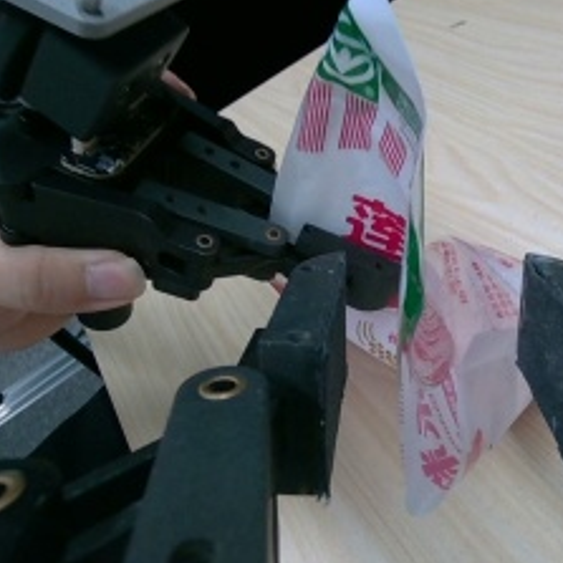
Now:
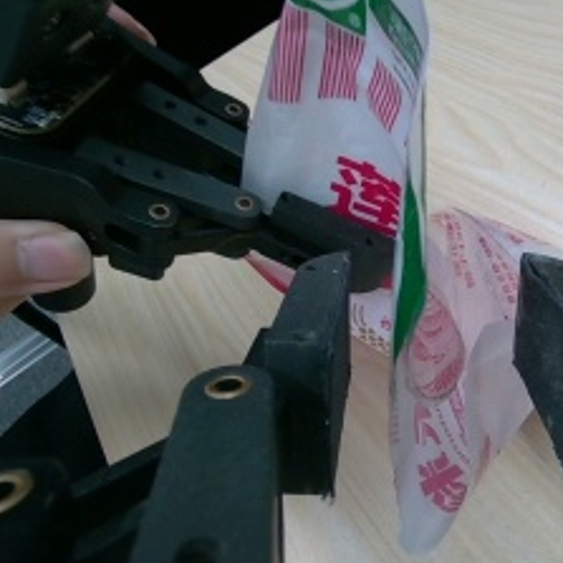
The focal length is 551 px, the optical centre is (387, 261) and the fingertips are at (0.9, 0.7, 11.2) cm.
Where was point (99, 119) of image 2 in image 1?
[152, 164]
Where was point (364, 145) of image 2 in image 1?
[376, 186]
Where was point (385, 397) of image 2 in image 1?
[391, 405]
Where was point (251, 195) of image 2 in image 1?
[278, 227]
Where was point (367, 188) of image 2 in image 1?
[377, 221]
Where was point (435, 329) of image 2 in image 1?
[433, 340]
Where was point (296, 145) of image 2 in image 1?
[318, 186]
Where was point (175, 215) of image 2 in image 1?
[217, 244]
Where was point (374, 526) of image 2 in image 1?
[382, 521]
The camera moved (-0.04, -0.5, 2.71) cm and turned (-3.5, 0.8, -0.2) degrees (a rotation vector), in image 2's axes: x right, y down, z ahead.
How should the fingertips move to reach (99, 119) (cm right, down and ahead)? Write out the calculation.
Match in image 1: (152, 164)
Lens distortion: small
Without the rotation = (152, 164) rotated by (3.5, -0.8, 0.2) degrees = (140, 127)
Disparity in x = 140 - 99 = 41 px
Pixels from centre = 140 - 387 = -247 px
Depth = (focal length · move right - pixels from centre · move ahead) / disparity = (551 · (-0.04) - (-247) · 2.71) / 41 = (-22.04 - (-669.37)) / 41 = 647.33 / 41 = 15.8 cm
Right of the camera = (x - centre x) · depth / focal length = (99 - 387) · 15.8 / 551 = -8.3 cm
Down from the camera = (y - centre y) · depth / focal length = (119 - 261) · 15.8 / 551 = -4.1 cm
Offset = (right, down, depth) - fingertips = (-8.3, -4.1, 15.8) - (0.9, 0.7, 11.2) = (-9.2, -4.8, 4.6) cm
Between the fingers? no
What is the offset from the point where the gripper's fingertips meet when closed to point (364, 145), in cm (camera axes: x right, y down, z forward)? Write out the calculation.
Match in image 1: (376, 186)
Lens distortion: small
Without the rotation = (376, 186) rotated by (3.5, -0.8, 0.2) degrees = (368, 151)
Disparity in y = 151 - 145 = 6 px, too small to triangulate
Estimated depth ≈ 14.4 cm
Right of the camera = (x - centre x) · depth / focal length = (364 - 387) · 14.4 / 551 = -0.6 cm
Down from the camera = (y - centre y) · depth / focal length = (145 - 261) · 14.4 / 551 = -3.0 cm
Offset = (right, down, depth) - fingertips = (-0.6, -3.0, 14.4) - (0.9, 0.7, 11.2) = (-1.5, -3.7, 3.2) cm
Between the fingers? no
